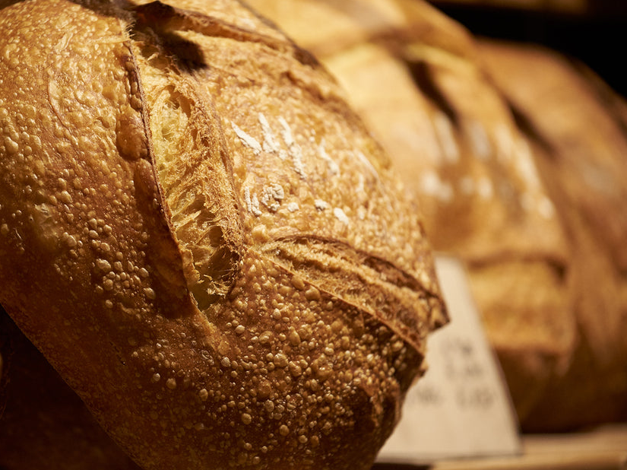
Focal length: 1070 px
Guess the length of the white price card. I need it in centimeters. It comes to about 9.5 cm.
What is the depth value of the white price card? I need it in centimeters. That's 52.2 cm.
